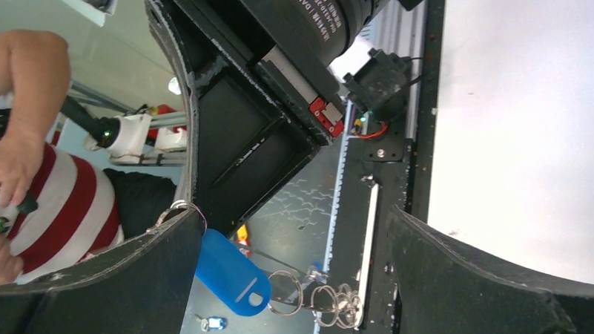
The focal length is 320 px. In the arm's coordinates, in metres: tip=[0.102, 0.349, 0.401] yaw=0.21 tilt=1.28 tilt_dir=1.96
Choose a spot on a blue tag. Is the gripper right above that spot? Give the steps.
Blue tag: at (231, 276)
Spot straight below the gripper: (435, 265)
Gap right in the picture ≈ -0.028 m
Gap up in the picture ≈ -0.028 m
Picture right, in the arm's axes = (cos(yaw), sin(yaw)) = (cos(0.21), sin(0.21)) = (0.978, 0.208)
Picture up, in the arm's axes = (-sin(yaw), cos(yaw)) = (-0.208, 0.978)
Move = gap right · picture right + gap up · picture up = -0.028 · (0.978, 0.208) + (-0.028) · (-0.208, 0.978) = (-0.022, -0.033) m
New position = tip + move = (0.102, 0.349) + (-0.022, -0.033) = (0.080, 0.316) m
Distance to move = √((-0.022)² + (-0.033)²) = 0.040 m
Lined up (within 0.02 m)? 0.040 ≥ 0.02, so no
